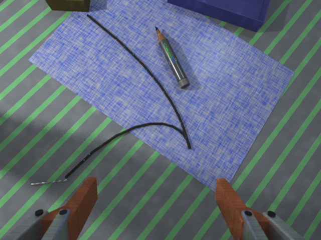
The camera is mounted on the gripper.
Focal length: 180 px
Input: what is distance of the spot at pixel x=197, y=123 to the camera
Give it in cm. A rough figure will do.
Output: Roughly 29 cm.
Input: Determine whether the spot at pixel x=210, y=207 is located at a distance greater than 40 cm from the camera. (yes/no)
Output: No
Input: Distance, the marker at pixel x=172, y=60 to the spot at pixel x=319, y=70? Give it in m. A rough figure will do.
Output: Around 0.25 m, point to point.
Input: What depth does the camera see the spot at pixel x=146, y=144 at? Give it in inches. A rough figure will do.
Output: Looks like 11 in.
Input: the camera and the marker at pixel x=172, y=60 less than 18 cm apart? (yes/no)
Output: No
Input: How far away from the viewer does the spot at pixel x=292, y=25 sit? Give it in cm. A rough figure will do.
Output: It's roughly 32 cm from the lens.
